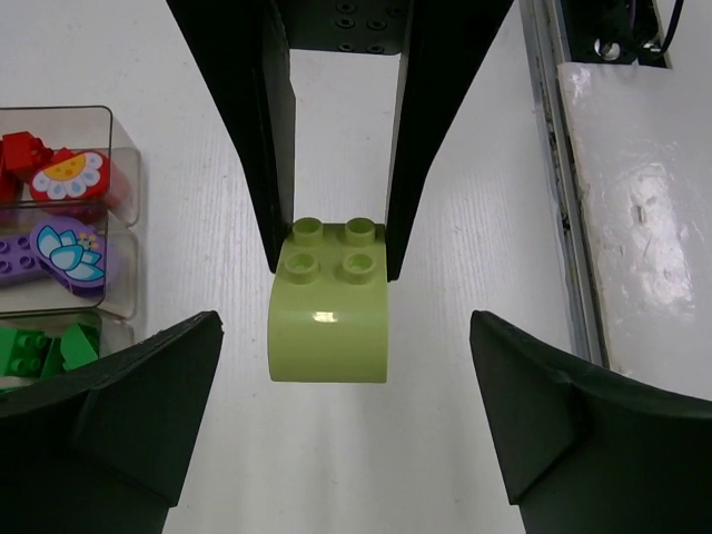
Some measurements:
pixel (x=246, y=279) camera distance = 14.6 inches
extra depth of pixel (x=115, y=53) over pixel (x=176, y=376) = 11.5 inches
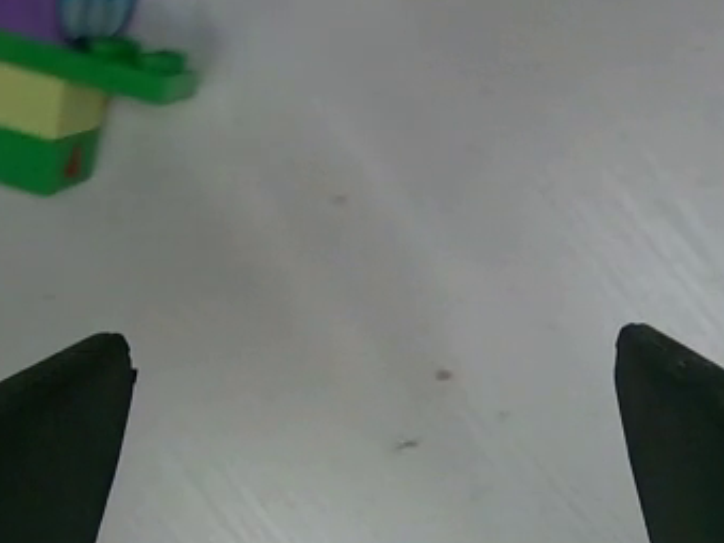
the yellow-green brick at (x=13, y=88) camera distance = 10.2 inches
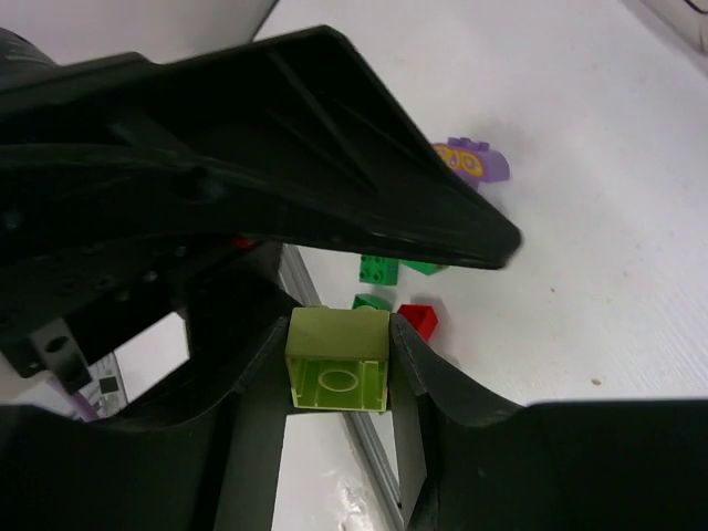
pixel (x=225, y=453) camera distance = 2.8 inches
